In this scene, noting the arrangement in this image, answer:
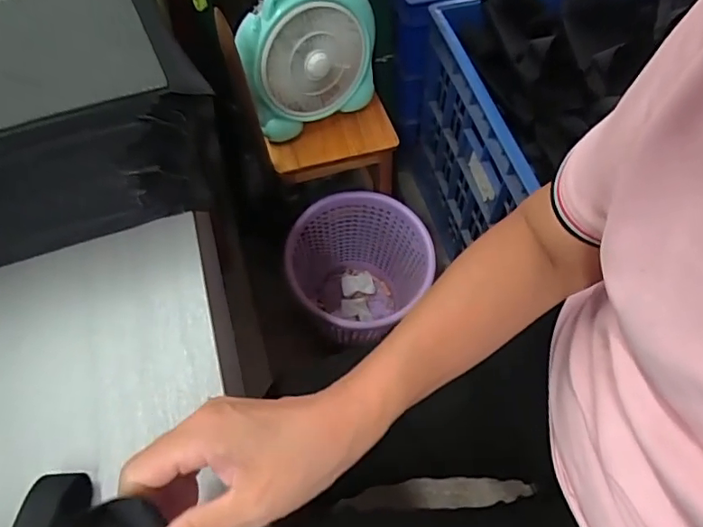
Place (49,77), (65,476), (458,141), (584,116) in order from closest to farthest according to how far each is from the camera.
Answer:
(65,476), (49,77), (584,116), (458,141)

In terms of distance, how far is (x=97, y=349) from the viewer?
0.42 m

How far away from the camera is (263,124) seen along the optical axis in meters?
0.89

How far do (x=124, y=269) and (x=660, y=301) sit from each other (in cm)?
39.5

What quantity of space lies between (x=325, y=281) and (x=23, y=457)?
2.872 ft

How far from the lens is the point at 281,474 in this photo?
0.900 ft

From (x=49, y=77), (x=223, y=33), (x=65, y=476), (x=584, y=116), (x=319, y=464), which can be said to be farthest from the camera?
(x=584, y=116)

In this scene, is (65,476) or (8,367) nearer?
(65,476)

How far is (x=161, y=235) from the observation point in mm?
475

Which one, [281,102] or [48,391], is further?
[281,102]

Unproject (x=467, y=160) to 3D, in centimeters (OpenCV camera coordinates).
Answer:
(22.7, -20.3, 104.3)

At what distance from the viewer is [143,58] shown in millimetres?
415

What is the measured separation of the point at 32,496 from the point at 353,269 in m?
0.91

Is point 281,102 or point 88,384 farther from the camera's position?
point 281,102

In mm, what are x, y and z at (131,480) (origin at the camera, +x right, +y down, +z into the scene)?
(-113, 111, 275)

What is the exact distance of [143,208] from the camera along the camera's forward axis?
472mm

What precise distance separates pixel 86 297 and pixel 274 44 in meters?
0.52

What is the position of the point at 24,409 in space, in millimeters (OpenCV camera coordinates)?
(-246, 110, 405)

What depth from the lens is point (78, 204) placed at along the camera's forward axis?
0.45 meters

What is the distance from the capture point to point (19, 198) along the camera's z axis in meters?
0.42

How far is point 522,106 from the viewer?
2.939 feet

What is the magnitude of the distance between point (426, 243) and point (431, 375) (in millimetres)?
666

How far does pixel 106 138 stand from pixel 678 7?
1.06 metres
